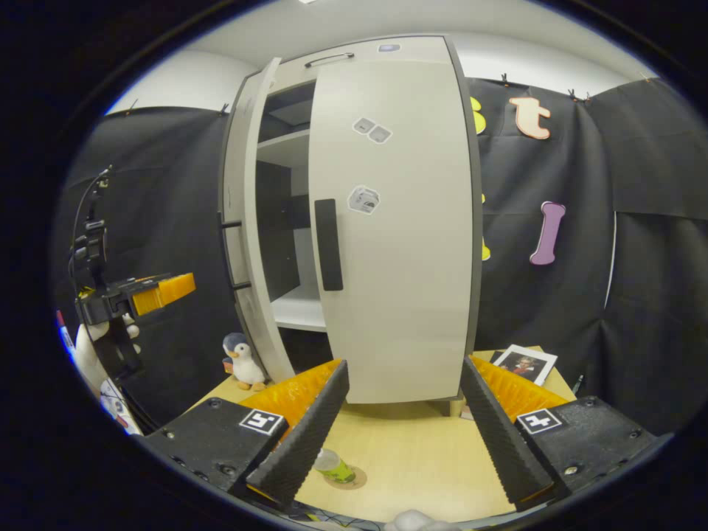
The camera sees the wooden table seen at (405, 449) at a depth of 41 cm.
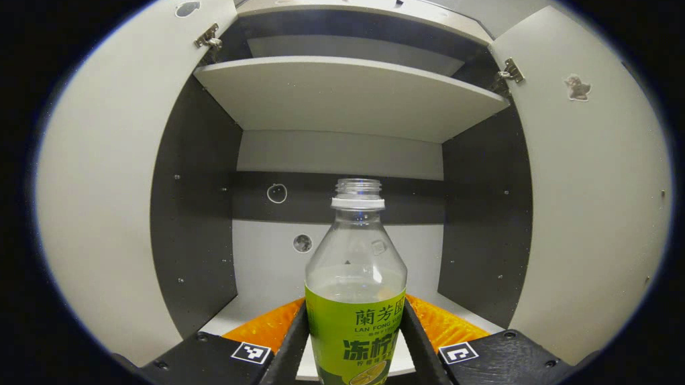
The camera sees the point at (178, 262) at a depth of 21 cm.
